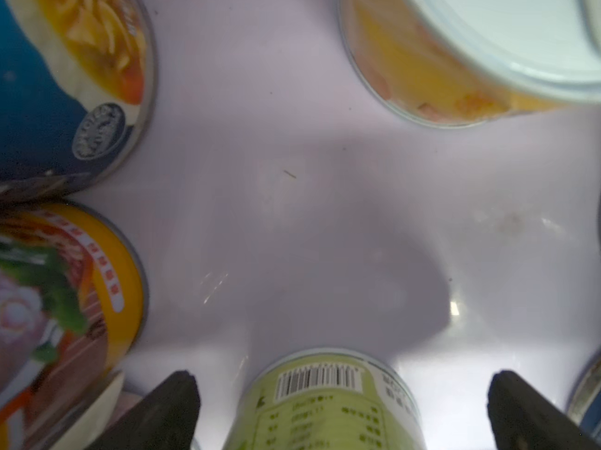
Query: Identify whether the pale-lidded can located at column 19, row 292 is left or right of the gripper in the image.
Result: Left.
Query: So how far away from us is the pale-lidded can located at column 19, row 292 in this picture?
Result: 0.067 m.
